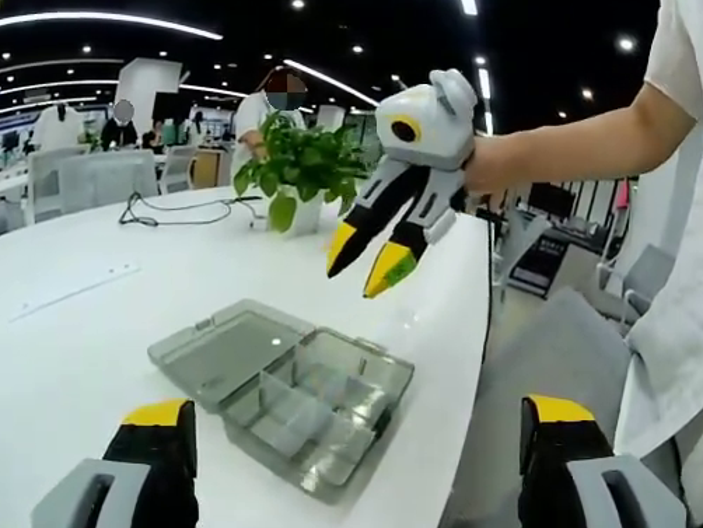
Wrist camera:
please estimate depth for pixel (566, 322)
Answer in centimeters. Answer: about 26.4 centimeters
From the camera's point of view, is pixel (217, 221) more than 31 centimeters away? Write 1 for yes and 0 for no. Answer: 1
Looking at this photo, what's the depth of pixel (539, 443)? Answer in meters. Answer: about 0.063 meters
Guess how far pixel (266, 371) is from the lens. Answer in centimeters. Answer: about 25.3 centimeters
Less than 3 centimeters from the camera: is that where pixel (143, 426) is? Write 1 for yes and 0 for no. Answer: 0
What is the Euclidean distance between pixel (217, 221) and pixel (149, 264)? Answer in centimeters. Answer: about 32.0 centimeters
